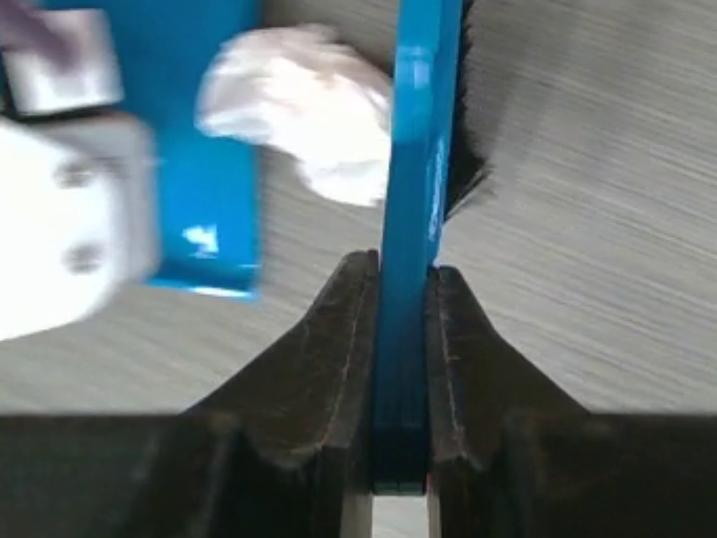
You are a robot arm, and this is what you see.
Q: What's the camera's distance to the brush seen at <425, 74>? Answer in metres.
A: 0.134
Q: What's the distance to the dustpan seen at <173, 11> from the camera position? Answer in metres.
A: 0.265
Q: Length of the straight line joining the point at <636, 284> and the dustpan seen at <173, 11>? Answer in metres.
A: 0.172
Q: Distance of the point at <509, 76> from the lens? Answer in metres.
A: 0.243
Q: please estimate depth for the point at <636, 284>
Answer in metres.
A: 0.255
